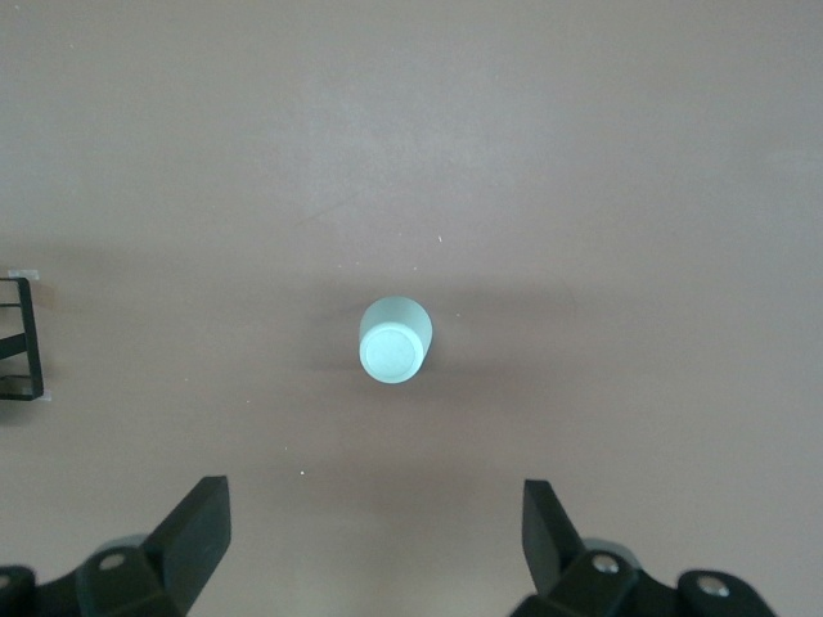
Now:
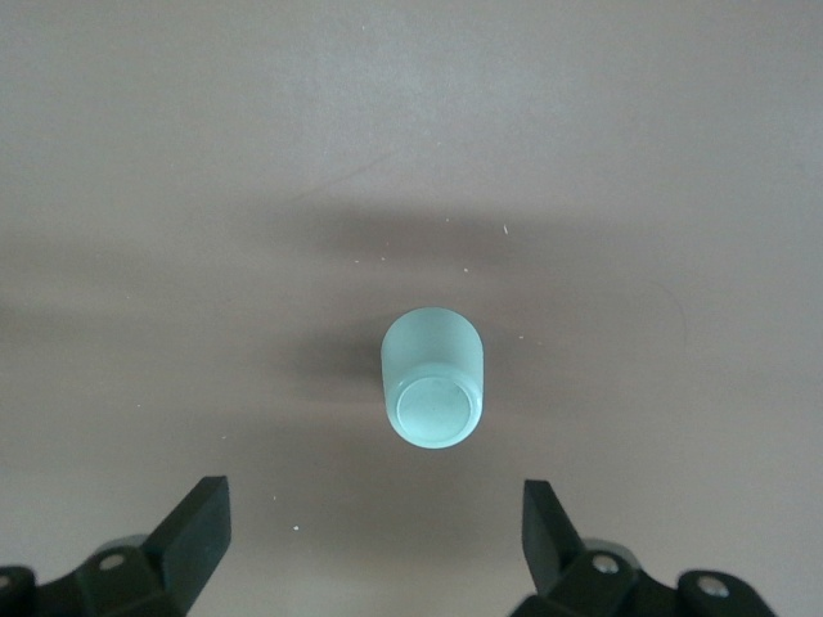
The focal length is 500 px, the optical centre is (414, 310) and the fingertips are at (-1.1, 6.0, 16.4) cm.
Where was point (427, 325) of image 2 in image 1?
[389, 305]
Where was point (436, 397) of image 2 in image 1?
[392, 345]
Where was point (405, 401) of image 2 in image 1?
[371, 348]
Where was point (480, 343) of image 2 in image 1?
[428, 318]
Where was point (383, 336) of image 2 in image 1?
[361, 318]
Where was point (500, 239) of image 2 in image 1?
[437, 246]
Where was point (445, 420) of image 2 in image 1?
[398, 361]
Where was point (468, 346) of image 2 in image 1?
[417, 317]
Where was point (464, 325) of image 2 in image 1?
[416, 305]
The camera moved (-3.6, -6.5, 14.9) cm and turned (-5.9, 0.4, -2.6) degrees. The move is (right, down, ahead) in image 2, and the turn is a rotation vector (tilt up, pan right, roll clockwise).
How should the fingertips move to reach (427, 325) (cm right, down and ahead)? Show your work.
Same point in image 1: (389, 305)
Lens distortion: small
Corrected for the turn = (389, 305) rotated by (5.9, -0.4, 2.6) degrees = (387, 252)
Parallax in y = 252 − 325 = -73 px
Pixels from centre = 252 − 310 = -58 px
Depth = (focal length × move down − pixels from centre × move ahead) ÷ parallax = (500 × (-6.5) − (-58) × 14.9) ÷ (-73) = (-3250 − (-864.2)) ÷ (-73) = -2385.8 ÷ (-73) = 32.7 cm
Right of the camera = (x − centre x) × depth ÷ focal length = (427 − 414) × 32.7 ÷ 500 = 0.9 cm
Down from the camera = (y − centre y) × depth ÷ focal length = (325 − 310) × 32.7 ÷ 500 = 1.0 cm
From the fingertips = (right, down, depth) − fingertips = (0.9, 1.0, 32.7) − (-1.1, 6.0, 16.4) = (2.0, -5.0, 16.3) cm
Between the fingers? no
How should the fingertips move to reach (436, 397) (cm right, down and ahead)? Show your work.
Same point in image 1: (392, 345)
Lens distortion: small
Corrected for the turn = (392, 345) rotated by (5.9, -0.4, 2.6) degrees = (388, 292)
Parallax in y = 292 − 397 = -105 px
Pixels from centre = 292 − 310 = -18 px
Depth = (focal length × move down − pixels from centre × move ahead) ÷ parallax = (500 × (-6.5) − (-18) × 14.9) ÷ (-105) = (-3250 − (-268.2)) ÷ (-105) = -2981.8 ÷ (-105) = 28.4 cm
Right of the camera = (x − centre x) × depth ÷ focal length = (436 − 414) × 28.4 ÷ 500 = 1.2 cm
Down from the camera = (y − centre y) × depth ÷ focal length = (397 − 310) × 28.4 ÷ 500 = 4.9 cm
From the fingertips = (right, down, depth) − fingertips = (1.2, 4.9, 28.4) − (-1.1, 6.0, 16.4) = (2.3, -1.1, 12.0) cm
Between the fingers? no
